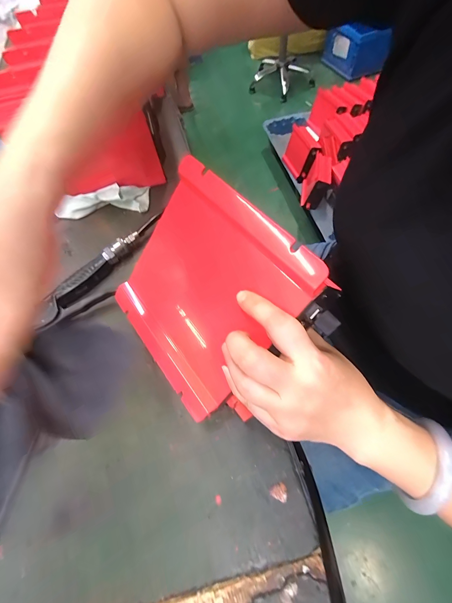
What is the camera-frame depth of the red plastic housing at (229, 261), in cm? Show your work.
Opposite edges: (302, 245), (191, 416)
Actual size across the view: about 18.5 cm
Size in the image = sqrt((302 - 191)^2 + (416 - 245)^2) = 204 px
Focal length: about 280 px
Depth = focal length * actual size / size in the image = 280 * 18.5 / 204 = 25.4 cm
